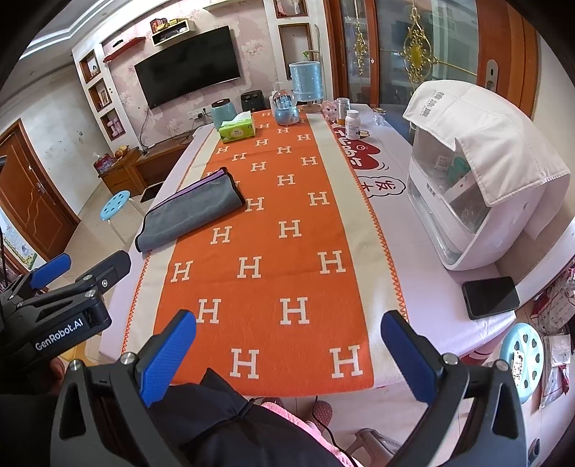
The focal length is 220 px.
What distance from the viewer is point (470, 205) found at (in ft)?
0.81

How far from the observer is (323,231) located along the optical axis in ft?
1.41

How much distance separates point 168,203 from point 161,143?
7.401ft

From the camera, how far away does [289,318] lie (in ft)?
1.09

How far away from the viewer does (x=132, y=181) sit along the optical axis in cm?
200.1

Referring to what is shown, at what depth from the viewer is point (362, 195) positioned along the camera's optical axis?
48.1 centimetres

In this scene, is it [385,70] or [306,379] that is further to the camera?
[385,70]

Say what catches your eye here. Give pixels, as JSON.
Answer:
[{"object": "black smartphone", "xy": [491, 296]}, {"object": "white cloth", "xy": [482, 169]}]

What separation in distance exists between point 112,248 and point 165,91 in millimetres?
1737

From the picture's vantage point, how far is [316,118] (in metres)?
0.82

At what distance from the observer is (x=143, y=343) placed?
0.32 metres

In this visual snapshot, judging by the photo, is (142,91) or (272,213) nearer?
(272,213)

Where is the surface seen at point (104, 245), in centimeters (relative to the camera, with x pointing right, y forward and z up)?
(-193.0, 171.1, 1.1)

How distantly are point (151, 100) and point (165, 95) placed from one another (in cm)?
18.5

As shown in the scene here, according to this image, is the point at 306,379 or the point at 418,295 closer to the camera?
the point at 306,379

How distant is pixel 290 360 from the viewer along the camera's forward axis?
290 millimetres

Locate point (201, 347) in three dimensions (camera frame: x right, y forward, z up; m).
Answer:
(-0.143, 0.313, -0.166)

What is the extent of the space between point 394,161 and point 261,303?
21.49 inches
